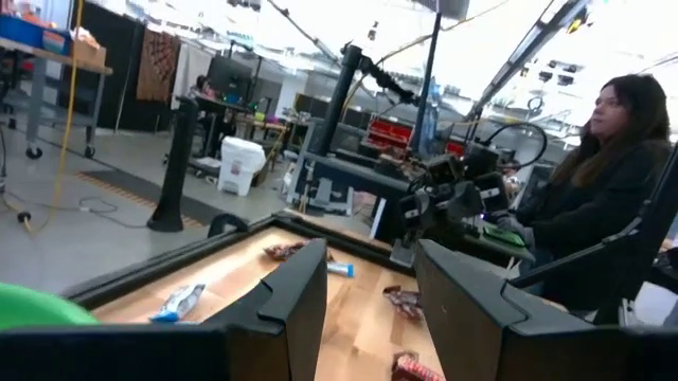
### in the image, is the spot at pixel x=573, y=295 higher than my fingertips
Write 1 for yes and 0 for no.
0.

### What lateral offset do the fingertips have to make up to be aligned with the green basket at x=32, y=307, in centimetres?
Left by 16.7 centimetres.

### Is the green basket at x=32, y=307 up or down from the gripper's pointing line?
Down.

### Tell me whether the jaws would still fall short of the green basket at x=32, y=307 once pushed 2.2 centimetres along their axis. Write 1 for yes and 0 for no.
1

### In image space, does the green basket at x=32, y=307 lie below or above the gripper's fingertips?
Below.

